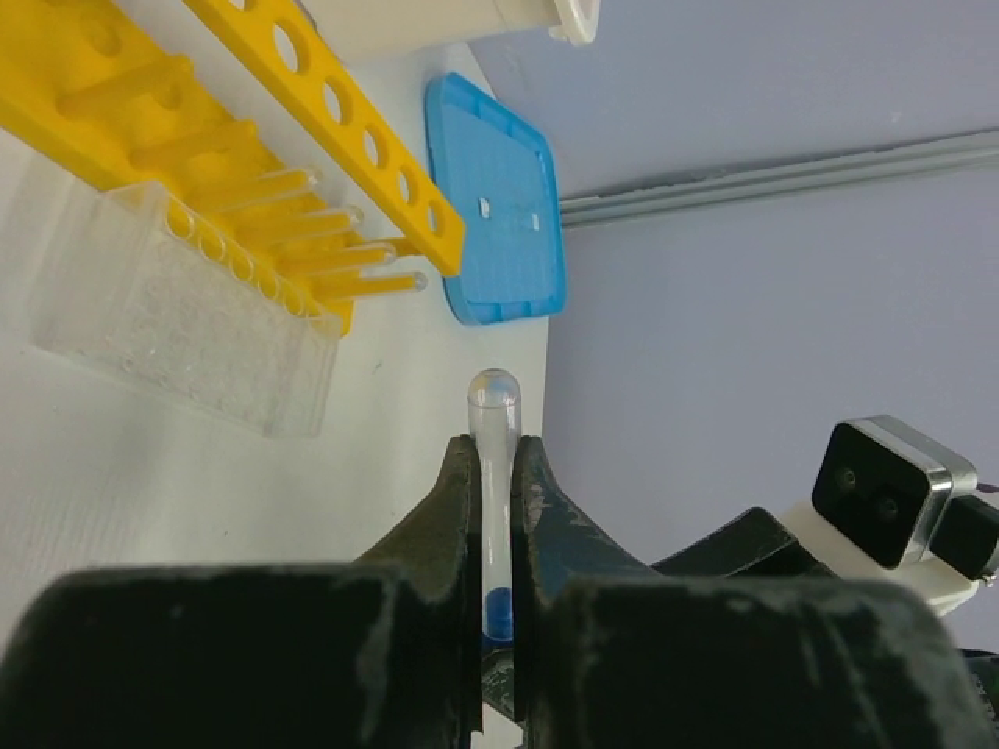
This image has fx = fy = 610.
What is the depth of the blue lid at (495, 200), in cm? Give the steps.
True size ≈ 24.2 cm
Edge pixels: (483, 93), (510, 319)
Size in pixels = √((510 − 483)² + (319 − 93)²) = 228 px
Depth = focal length × true size ÷ size in pixels = 610 × 24.2 ÷ 228 = 64.7 cm
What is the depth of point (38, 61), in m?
0.23
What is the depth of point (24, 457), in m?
0.23
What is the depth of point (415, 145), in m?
0.53
